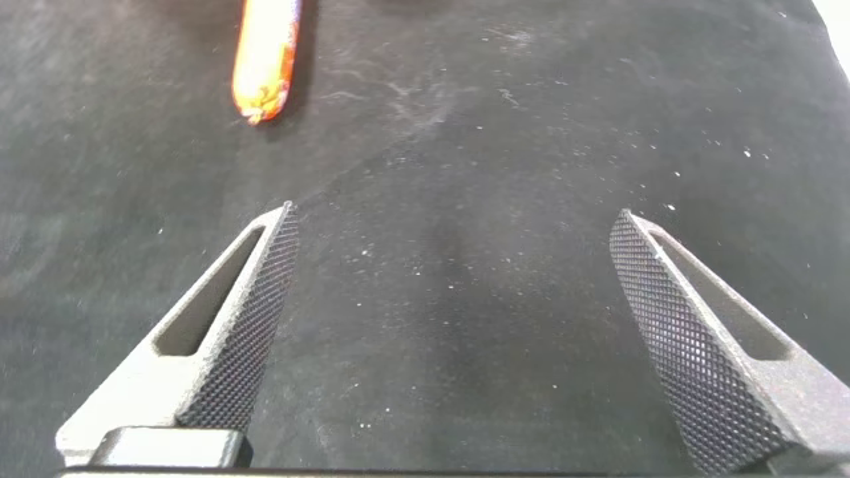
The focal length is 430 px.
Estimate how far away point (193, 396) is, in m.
0.074
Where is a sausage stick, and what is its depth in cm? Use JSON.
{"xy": [266, 59], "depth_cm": 23.2}
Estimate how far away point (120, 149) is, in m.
0.237
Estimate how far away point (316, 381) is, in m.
0.193
